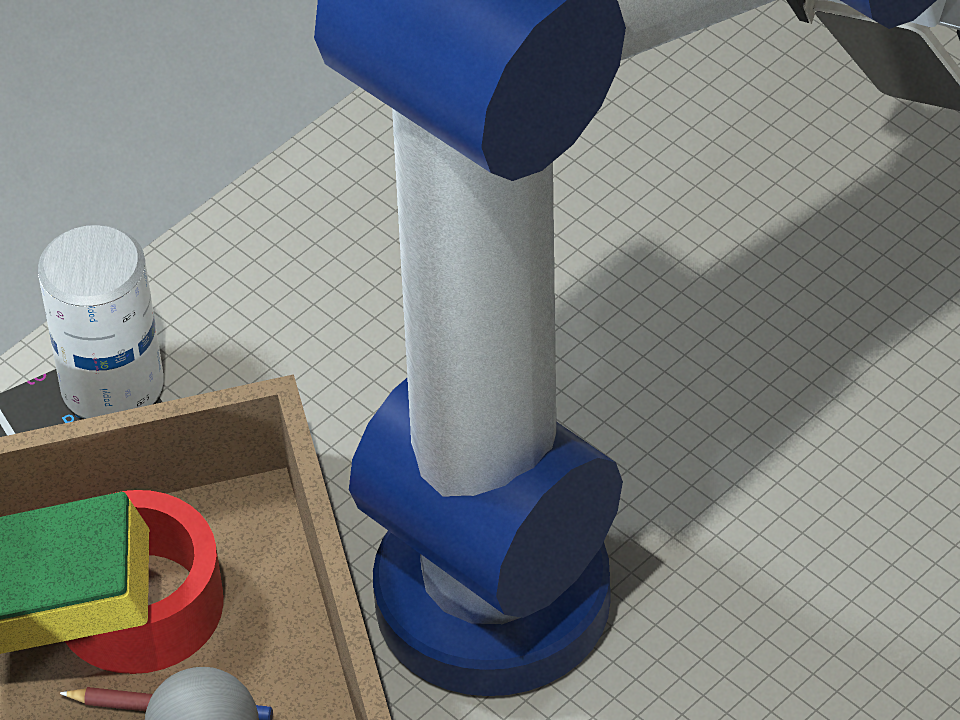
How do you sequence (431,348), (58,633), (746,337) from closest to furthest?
(431,348) → (58,633) → (746,337)

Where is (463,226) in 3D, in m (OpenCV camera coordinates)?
(-0.009, -0.070, 2.075)

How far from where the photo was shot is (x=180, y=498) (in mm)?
2449

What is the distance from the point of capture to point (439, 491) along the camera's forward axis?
88.81 inches

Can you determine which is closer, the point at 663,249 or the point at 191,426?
the point at 191,426

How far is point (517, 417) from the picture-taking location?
7.222ft

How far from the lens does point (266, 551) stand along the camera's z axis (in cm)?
242.0

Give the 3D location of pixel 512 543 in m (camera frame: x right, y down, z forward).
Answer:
(0.018, 0.104, 2.233)

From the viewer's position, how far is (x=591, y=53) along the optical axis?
200.9cm

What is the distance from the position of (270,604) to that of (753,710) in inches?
11.85

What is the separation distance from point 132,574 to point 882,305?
1.772 feet

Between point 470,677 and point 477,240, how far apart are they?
352 millimetres

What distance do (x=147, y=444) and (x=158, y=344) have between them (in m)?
0.096

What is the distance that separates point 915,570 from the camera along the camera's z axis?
2395 millimetres

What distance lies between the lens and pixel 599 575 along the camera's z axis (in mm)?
2359

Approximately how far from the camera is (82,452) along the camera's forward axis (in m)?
2.403

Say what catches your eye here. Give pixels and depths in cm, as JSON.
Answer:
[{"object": "phone", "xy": [895, 56], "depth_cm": 243.3}]

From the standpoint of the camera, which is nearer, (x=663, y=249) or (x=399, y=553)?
(x=399, y=553)
